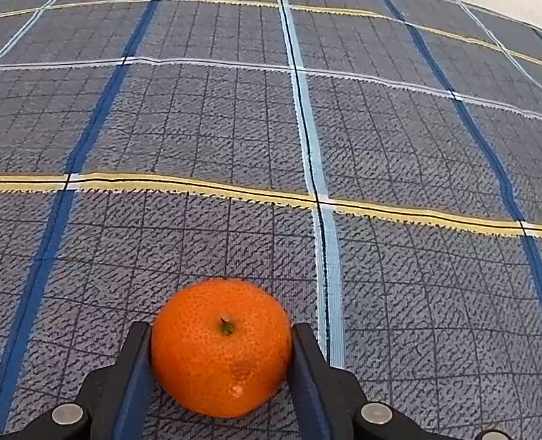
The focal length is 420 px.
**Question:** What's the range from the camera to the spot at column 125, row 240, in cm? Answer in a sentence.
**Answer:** The depth of the spot at column 125, row 240 is 14.6 cm.

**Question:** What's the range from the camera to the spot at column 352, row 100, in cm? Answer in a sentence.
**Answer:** The depth of the spot at column 352, row 100 is 22.0 cm.

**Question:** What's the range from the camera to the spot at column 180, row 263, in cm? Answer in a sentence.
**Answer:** The depth of the spot at column 180, row 263 is 14.2 cm.

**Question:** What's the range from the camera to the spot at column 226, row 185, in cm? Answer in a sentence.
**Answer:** The depth of the spot at column 226, row 185 is 16.8 cm.

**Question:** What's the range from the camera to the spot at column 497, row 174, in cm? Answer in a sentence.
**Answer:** The depth of the spot at column 497, row 174 is 19.6 cm.

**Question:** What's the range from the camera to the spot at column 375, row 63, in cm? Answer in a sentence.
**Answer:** The depth of the spot at column 375, row 63 is 25.4 cm.

